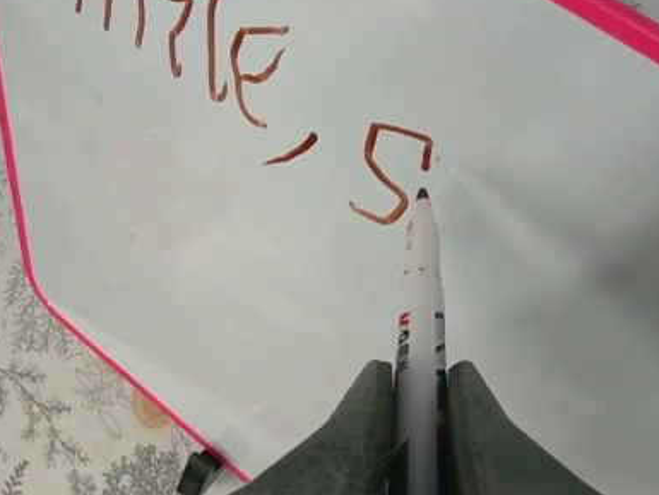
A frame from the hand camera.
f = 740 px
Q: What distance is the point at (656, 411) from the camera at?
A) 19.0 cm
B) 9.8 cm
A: A
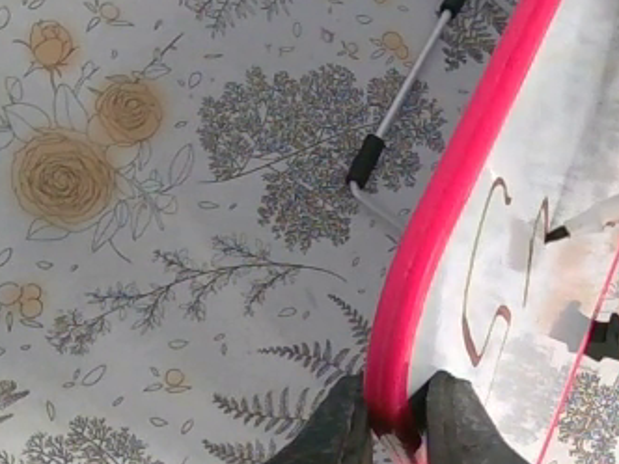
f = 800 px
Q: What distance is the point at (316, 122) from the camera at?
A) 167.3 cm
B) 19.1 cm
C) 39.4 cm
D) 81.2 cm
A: C
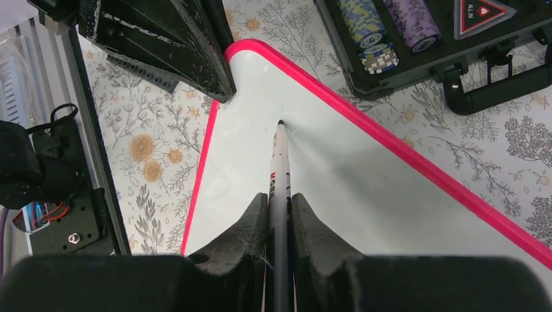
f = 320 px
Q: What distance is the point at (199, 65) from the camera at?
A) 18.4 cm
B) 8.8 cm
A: A
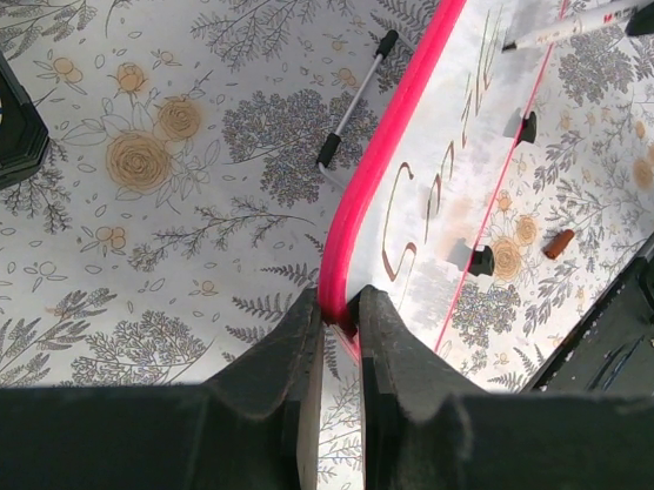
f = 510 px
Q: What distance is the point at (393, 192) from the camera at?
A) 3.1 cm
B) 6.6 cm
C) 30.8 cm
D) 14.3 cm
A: D
